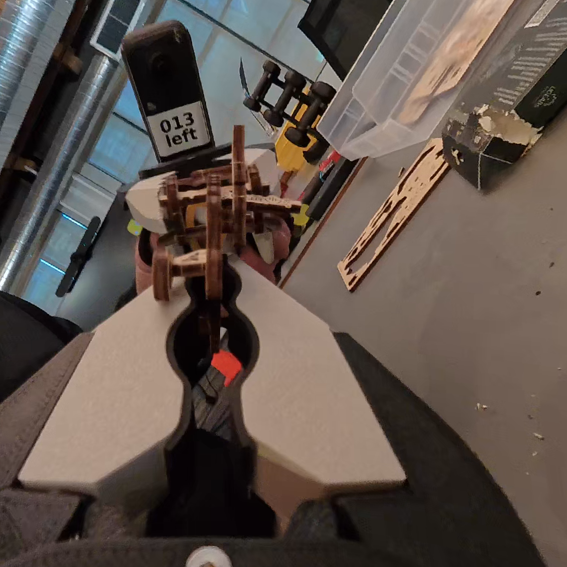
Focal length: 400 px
The depth of the surface at (10, 449) is 5.9cm.
From the surface at (10, 449) to the surface at (20, 312) it is 32.1cm.
Seen from the camera, of the surface at (46, 544) and the surface at (20, 312) the further one is the surface at (20, 312).
